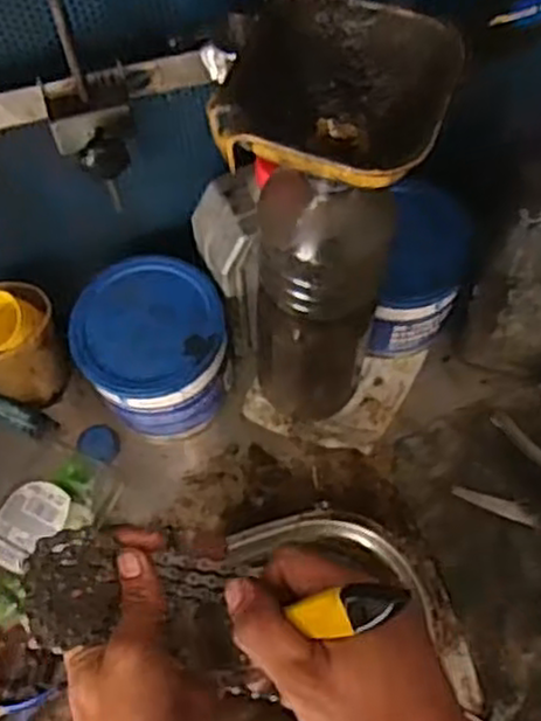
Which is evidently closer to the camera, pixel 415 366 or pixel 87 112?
pixel 87 112

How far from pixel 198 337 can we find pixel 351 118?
204 millimetres

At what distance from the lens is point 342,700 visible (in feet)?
1.22

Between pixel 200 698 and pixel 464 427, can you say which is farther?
pixel 464 427

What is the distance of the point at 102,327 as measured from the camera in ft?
1.91

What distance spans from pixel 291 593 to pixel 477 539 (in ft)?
0.76

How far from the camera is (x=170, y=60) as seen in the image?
471mm

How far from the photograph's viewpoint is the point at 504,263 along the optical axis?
21.05 inches

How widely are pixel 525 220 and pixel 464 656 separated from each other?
0.29 metres

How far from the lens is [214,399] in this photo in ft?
2.04

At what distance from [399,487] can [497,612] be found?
0.11 meters

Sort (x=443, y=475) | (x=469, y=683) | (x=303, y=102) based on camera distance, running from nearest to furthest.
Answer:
(x=303, y=102)
(x=469, y=683)
(x=443, y=475)

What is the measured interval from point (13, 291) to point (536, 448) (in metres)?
0.39

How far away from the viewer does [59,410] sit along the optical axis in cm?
66.1

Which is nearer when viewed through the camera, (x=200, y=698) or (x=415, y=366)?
(x=200, y=698)

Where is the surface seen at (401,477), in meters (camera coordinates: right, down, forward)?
(0.097, 0.087, 0.624)

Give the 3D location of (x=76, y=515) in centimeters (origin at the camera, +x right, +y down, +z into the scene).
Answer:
(-13.1, 10.6, 57.7)

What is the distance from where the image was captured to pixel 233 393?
65.5cm

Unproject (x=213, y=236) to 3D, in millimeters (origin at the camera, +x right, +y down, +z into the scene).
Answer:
(-37, -80, 559)

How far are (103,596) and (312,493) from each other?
211 millimetres

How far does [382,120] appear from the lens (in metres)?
0.41

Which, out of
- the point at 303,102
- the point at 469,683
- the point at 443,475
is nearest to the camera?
the point at 303,102

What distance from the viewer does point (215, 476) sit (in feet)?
2.05
